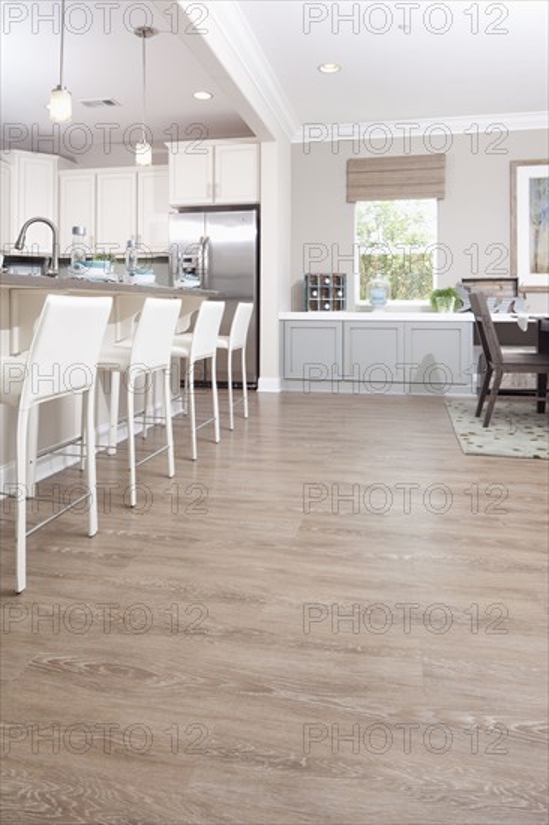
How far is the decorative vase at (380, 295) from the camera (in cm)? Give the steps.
Opposite edges: (379, 274), (379, 311)
True size ≈ 35.4 cm
Size in the image = 311 - 274 = 37 px
Focal length ≈ 700 px
Distance from the camera = focal length · true size / size in the image = 700 · 35.4 / 37 = 669.7 cm
